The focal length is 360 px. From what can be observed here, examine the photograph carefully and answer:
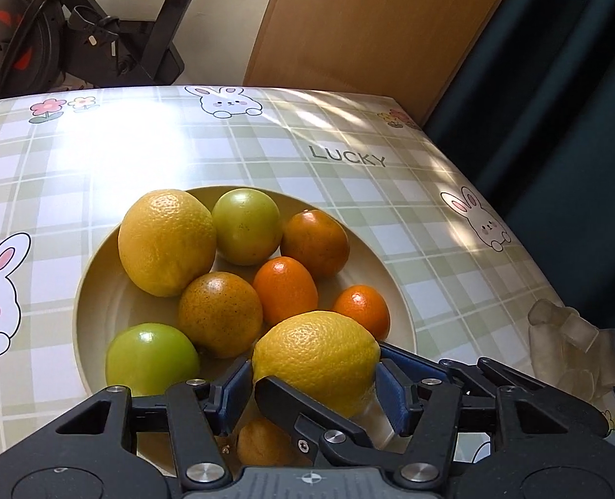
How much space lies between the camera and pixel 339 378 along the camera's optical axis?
138 millimetres

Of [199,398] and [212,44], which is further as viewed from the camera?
[212,44]

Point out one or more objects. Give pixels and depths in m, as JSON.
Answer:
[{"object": "wooden board", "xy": [369, 20], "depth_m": 0.455}, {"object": "yellow lemon", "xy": [315, 360], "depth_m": 0.139}, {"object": "beige plate", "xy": [91, 292], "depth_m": 0.165}, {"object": "dark curtain", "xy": [587, 97], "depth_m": 0.318}, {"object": "small brown fruit", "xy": [264, 442], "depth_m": 0.143}, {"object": "green checked tablecloth", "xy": [417, 243], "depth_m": 0.312}]

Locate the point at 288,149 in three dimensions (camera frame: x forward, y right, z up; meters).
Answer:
(0.339, -0.018, 0.095)

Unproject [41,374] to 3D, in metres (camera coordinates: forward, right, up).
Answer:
(0.146, -0.141, -0.063)

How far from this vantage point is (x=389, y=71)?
0.516 meters

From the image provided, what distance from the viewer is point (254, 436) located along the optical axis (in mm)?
145

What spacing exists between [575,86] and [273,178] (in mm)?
408

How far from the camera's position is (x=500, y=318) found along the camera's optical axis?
0.287 meters

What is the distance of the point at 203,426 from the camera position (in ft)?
0.248

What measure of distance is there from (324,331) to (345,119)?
0.341 m

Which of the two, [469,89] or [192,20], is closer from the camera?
[469,89]

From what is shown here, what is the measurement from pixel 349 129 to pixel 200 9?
35.77 inches

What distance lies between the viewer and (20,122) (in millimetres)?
254

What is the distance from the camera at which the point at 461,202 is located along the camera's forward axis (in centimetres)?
38.8

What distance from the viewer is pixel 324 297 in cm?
23.2

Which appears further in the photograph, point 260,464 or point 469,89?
point 469,89

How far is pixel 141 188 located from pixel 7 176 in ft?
0.402
